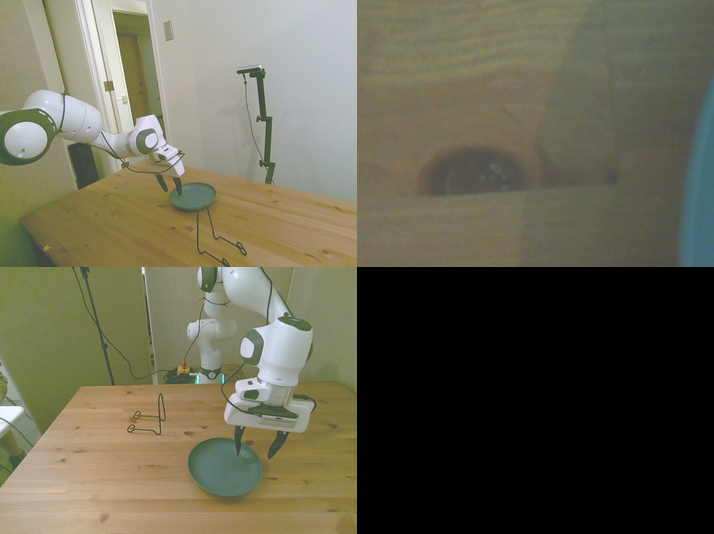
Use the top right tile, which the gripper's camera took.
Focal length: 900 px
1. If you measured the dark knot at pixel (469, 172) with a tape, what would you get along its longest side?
roughly 1.9cm
